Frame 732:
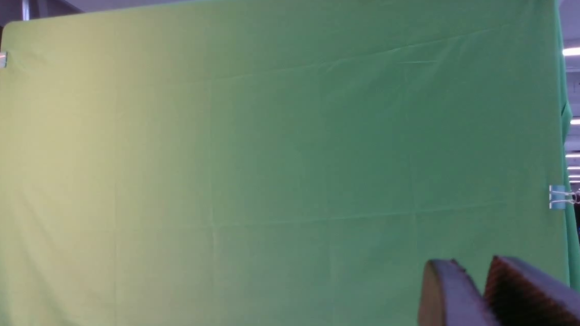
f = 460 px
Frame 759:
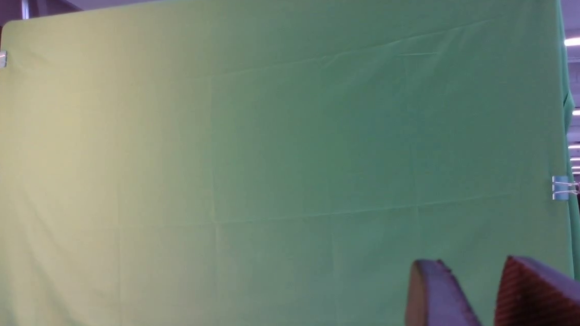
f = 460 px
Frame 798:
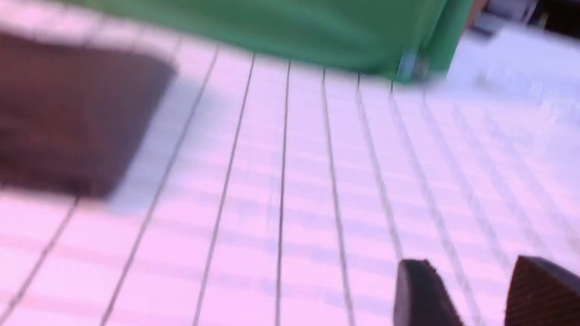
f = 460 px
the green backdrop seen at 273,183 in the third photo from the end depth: 67.0 centimetres
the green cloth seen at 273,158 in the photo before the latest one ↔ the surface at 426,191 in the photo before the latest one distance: 21.6 centimetres
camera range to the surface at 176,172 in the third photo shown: 37.5 centimetres
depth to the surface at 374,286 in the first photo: 62.0 centimetres
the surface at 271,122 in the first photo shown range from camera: 67.6 centimetres
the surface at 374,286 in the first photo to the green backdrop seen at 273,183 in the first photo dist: 19.9 centimetres
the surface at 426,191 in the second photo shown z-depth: 61.1 centimetres
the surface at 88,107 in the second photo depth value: 76.4 centimetres
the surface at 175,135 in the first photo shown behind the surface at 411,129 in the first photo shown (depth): 9.4 centimetres
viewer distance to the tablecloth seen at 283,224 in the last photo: 34.7 centimetres
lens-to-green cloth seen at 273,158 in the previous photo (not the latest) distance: 67.2 centimetres
